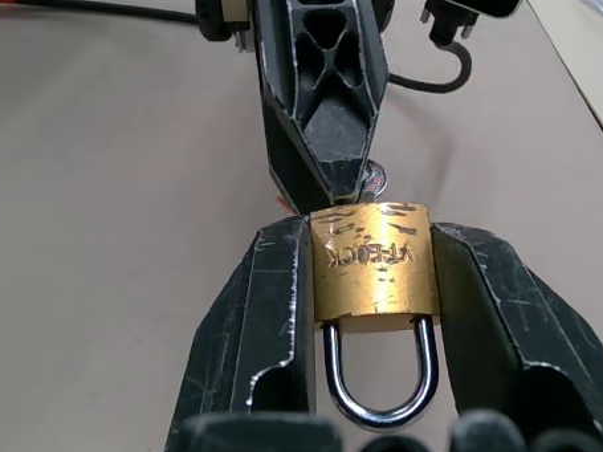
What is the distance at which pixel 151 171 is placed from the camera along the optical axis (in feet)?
0.832

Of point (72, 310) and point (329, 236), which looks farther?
point (72, 310)

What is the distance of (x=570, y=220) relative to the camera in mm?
286

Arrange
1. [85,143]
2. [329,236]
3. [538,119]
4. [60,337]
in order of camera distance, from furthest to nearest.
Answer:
1. [538,119]
2. [85,143]
3. [60,337]
4. [329,236]

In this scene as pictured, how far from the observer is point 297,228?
0.302 ft

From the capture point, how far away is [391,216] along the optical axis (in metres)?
0.096

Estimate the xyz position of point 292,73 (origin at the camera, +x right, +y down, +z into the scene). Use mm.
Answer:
(-2, -33, 113)

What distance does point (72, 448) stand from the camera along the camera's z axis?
18.7 centimetres

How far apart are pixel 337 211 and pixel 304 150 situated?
23mm

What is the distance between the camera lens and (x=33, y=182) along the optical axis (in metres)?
0.239

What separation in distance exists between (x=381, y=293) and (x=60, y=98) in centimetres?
23.5

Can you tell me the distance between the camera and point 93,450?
0.188 metres

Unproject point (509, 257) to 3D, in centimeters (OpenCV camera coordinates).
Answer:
(3.2, 0.5, 7.8)

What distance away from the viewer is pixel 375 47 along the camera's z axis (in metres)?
0.117

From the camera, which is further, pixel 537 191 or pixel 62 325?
pixel 537 191

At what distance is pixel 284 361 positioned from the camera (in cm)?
6.2

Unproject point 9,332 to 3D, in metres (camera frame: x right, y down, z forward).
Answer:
(-0.109, 0.040, 0.203)

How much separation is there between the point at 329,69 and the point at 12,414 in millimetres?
164

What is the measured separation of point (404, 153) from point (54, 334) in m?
0.192

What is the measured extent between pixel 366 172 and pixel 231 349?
0.224 feet

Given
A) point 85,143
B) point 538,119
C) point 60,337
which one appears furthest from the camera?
point 538,119

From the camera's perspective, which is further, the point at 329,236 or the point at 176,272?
the point at 176,272

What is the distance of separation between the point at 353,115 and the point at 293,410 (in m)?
0.070
